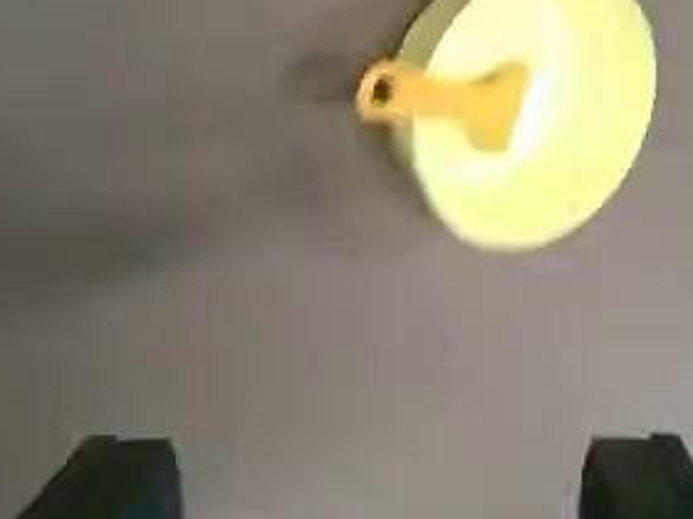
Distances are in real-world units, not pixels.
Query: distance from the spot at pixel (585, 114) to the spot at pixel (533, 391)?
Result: 157 millimetres
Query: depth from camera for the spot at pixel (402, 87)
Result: 345 millimetres
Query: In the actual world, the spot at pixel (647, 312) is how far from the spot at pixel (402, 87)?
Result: 243 millimetres
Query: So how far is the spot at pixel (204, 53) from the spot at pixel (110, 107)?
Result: 39 millimetres
